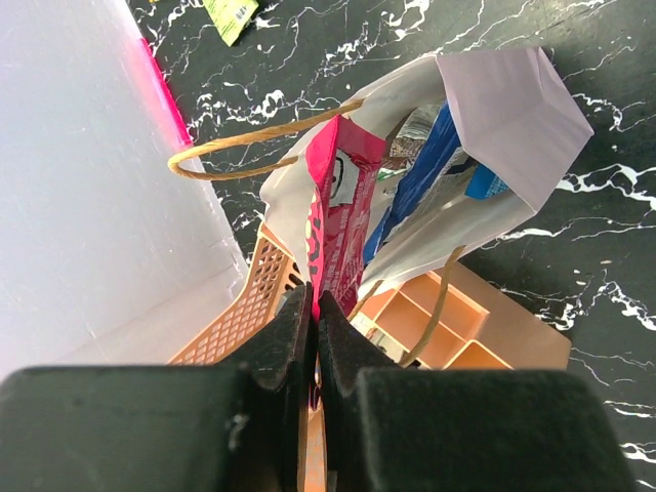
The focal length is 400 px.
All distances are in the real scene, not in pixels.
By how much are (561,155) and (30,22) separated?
0.61 metres

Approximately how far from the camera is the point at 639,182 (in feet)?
1.00

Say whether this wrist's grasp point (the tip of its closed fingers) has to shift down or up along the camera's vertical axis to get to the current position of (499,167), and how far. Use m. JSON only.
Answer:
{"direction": "up", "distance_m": 0.054}

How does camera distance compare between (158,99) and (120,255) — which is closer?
(120,255)

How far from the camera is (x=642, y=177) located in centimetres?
30.3

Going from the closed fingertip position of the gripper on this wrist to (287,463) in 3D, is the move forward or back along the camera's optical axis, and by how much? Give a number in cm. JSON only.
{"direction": "back", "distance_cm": 8.3}

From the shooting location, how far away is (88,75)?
53.2cm

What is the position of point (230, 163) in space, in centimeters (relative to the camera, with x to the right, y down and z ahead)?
(-12.9, -12.1, 57.2)

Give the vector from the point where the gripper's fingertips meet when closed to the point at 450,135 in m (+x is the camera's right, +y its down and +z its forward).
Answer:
(0.071, -0.079, 0.063)

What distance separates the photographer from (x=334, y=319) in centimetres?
10.9

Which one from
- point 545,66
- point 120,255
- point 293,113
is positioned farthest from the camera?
point 120,255

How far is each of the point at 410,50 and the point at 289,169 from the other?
0.661 feet

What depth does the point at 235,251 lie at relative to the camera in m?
0.65

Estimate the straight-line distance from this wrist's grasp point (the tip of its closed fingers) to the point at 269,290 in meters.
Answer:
0.45

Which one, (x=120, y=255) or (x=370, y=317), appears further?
(x=120, y=255)

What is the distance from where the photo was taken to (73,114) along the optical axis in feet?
1.69

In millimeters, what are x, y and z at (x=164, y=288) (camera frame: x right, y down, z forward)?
(-224, 57, 575)

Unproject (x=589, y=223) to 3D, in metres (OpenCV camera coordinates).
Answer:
(0.228, -0.021, 0.337)

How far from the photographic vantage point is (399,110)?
23.6cm

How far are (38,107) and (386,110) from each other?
18.71 inches

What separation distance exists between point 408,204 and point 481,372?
207 mm

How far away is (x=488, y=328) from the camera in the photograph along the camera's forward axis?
0.36 metres

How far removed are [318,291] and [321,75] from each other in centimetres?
35.8

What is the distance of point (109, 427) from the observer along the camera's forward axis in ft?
0.10

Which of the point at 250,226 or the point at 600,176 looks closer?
the point at 600,176

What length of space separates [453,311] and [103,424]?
1.353 feet

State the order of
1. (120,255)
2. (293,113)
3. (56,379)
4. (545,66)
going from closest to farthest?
(56,379)
(545,66)
(293,113)
(120,255)
